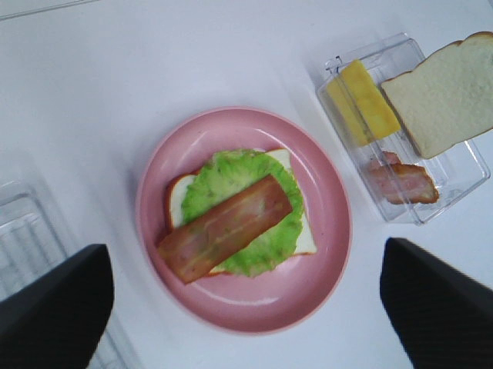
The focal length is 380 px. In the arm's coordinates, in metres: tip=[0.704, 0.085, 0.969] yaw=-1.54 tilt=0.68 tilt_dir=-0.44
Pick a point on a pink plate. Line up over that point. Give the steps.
Pink plate: at (232, 315)
Where the gripper would land: (150, 260)
Offset right in the image ≈ 0.076 m
Offset up in the image ≈ -0.046 m
Image right, in the arm's axes = (cos(yaw), sin(yaw)) = (cos(-1.54), sin(-1.54)) = (0.031, -1.000)
Image up, in the arm's axes = (-sin(yaw), cos(yaw)) = (1.000, 0.031)
Move = offset right × image right + offset up × image up = 0.076 × (0.031, -1.000) + (-0.046) × (1.000, 0.031) = (-0.044, -0.077) m
New position = tip + move = (0.704, 0.085) + (-0.044, -0.077) = (0.660, 0.008) m
Length of the move = √((-0.044)² + (-0.077)²) = 0.089 m
Lined up already (within 0.02 m)? 0.089 ≥ 0.02, so no
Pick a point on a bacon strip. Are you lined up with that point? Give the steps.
Bacon strip: at (227, 227)
Where the gripper would land: (150, 260)
Offset right in the image ≈ 0.063 m
Offset up in the image ≈ 0.029 m
Image right, in the arm's axes = (cos(yaw), sin(yaw)) = (cos(-1.54), sin(-1.54)) = (0.031, -1.000)
Image up, in the arm's axes = (-sin(yaw), cos(yaw)) = (1.000, 0.031)
Move = offset right × image right + offset up × image up = 0.063 × (0.031, -1.000) + 0.029 × (1.000, 0.031) = (0.031, -0.062) m
New position = tip + move = (0.704, 0.085) + (0.031, -0.062) = (0.735, 0.023) m
Length of the move = √(0.031² + (-0.062)²) = 0.069 m
Lined up (within 0.02 m)? 0.069 ≥ 0.02, so no
